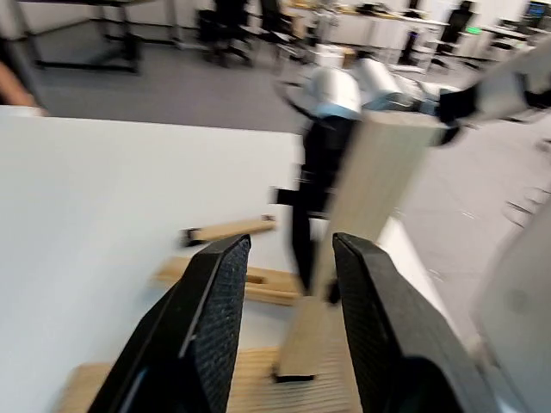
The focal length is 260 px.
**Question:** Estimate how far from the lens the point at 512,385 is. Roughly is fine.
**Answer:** Estimated at 24cm.

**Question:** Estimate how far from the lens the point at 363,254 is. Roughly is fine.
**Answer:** Estimated at 7cm.

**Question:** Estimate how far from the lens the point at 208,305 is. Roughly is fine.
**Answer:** Estimated at 6cm.

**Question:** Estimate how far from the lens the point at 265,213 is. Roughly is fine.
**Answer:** Estimated at 41cm.

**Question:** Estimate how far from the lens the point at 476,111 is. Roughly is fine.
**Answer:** Estimated at 30cm.

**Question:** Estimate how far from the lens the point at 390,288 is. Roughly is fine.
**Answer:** Estimated at 6cm.

